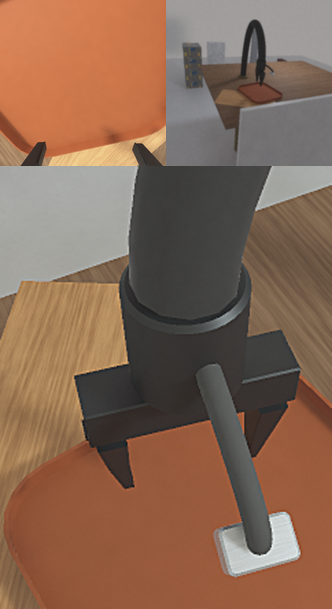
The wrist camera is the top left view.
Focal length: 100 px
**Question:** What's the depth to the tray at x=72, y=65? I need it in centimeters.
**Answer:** 14.4 centimeters

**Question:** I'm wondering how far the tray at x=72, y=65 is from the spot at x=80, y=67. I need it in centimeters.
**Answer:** 1.2 centimeters

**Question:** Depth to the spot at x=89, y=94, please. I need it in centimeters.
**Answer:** 16.6 centimeters

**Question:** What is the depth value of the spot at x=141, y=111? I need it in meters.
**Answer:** 0.186 meters

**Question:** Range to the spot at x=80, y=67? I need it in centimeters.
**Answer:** 14.6 centimeters

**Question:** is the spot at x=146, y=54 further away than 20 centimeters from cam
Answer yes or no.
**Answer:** no

